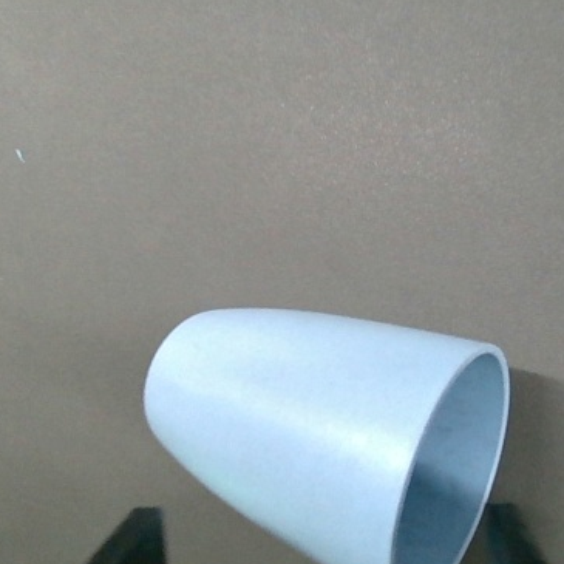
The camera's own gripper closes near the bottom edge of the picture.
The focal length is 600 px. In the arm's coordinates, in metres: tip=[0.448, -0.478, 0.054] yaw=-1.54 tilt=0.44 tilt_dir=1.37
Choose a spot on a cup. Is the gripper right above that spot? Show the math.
Cup: at (329, 455)
Where the gripper would land: (327, 548)
Error right in the image ≈ 0.010 m
Error up in the image ≈ 0.030 m
Image right, in the arm's axes = (cos(yaw), sin(yaw)) = (cos(-1.54), sin(-1.54)) = (0.031, -1.000)
Image up, in the arm's axes = (-sin(yaw), cos(yaw)) = (1.000, 0.031)
Move = error right × image right + error up × image up = 0.010 × (0.031, -1.000) + 0.030 × (1.000, 0.031) = (0.030, -0.009) m
New position = tip + move = (0.448, -0.478) + (0.030, -0.009) = (0.478, -0.487) m
Length of the move = √(0.030² + (-0.009)²) = 0.031 m
Lined up (within 0.02 m)? 0.031 ≥ 0.02, so no
